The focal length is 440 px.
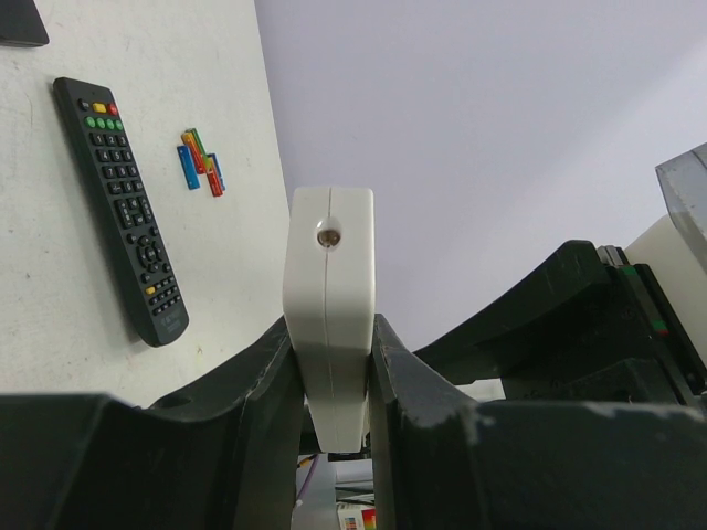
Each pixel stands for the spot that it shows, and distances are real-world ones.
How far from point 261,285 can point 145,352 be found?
28.1cm

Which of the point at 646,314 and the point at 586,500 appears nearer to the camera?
the point at 586,500

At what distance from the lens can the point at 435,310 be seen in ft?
2.715

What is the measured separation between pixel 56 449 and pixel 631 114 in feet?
3.089

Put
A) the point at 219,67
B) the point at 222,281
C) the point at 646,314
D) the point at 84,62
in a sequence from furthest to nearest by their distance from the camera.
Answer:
the point at 219,67 > the point at 222,281 > the point at 84,62 > the point at 646,314

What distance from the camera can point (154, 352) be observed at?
0.333 meters

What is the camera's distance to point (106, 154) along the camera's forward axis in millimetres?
282

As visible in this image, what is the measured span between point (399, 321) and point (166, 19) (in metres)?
0.604

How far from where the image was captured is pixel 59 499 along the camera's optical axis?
0.030 meters

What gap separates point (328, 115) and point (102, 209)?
0.604 metres

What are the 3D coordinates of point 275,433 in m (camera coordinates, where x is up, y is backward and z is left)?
(-0.033, -0.088, 0.015)

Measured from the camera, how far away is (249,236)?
1.890ft

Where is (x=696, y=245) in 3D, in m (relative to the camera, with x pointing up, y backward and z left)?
(0.008, -0.135, -0.109)

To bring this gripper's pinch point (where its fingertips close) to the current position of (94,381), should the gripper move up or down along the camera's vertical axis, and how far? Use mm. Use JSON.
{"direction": "down", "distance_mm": 52}

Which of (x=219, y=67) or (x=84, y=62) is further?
(x=219, y=67)

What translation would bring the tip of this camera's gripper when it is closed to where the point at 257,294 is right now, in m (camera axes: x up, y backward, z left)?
(-0.015, -0.430, 0.119)

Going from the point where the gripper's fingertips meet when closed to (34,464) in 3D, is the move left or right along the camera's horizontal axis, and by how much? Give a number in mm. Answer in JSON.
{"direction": "left", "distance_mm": 17}

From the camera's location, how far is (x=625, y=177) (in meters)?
0.773

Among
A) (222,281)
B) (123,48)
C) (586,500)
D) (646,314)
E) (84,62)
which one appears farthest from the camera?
(222,281)

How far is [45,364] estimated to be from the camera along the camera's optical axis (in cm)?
23.5

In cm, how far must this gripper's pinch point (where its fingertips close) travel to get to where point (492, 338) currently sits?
7.6

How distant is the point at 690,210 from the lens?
0.123 metres

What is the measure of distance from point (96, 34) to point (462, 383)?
1.156 feet

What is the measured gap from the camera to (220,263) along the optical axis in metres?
0.478

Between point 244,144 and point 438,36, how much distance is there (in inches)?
16.99

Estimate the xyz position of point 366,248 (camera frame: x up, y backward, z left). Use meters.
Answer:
(0.005, -0.101, -0.003)

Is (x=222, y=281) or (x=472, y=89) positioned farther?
(x=472, y=89)
